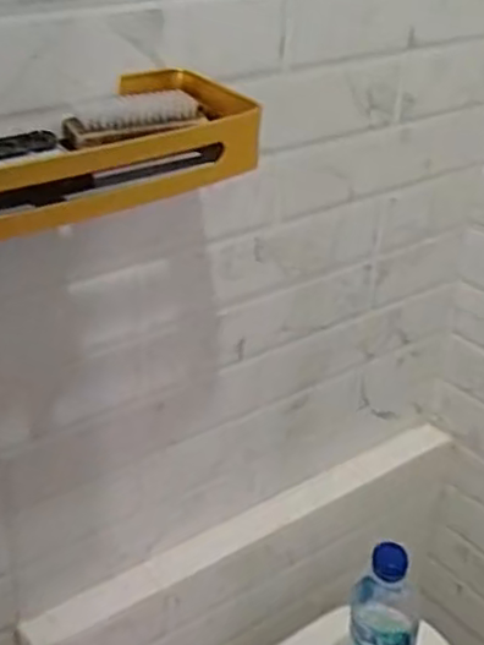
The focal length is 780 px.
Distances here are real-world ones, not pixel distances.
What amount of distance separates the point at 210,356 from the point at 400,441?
390 millimetres

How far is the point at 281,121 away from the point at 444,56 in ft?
0.676

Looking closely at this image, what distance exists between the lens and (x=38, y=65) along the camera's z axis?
1.795 feet

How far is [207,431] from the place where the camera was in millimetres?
839

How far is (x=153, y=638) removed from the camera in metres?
0.882

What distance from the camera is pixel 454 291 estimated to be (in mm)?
996

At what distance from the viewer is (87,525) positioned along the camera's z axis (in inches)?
31.70

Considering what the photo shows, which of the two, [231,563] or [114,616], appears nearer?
[114,616]

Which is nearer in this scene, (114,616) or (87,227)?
(87,227)

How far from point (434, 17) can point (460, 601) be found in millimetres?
825

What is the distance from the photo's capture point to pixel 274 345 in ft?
2.768

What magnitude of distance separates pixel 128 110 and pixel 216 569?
54.8 cm

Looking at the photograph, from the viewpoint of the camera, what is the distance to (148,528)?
2.796ft

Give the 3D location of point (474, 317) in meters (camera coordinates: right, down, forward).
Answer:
(0.299, -0.009, 1.035)

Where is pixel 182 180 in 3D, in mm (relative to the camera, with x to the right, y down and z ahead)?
(-41, -97, 525)

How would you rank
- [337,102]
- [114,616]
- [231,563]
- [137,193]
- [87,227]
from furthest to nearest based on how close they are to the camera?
[231,563], [114,616], [337,102], [87,227], [137,193]

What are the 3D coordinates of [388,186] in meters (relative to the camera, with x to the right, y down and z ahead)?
(0.156, -0.147, 0.841)

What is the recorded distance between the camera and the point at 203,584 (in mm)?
900

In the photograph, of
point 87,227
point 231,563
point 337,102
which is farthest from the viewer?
point 231,563

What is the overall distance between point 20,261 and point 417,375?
0.609m

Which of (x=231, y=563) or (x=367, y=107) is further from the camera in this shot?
(x=231, y=563)

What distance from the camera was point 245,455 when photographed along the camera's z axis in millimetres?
894

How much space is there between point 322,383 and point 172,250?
30.1 cm
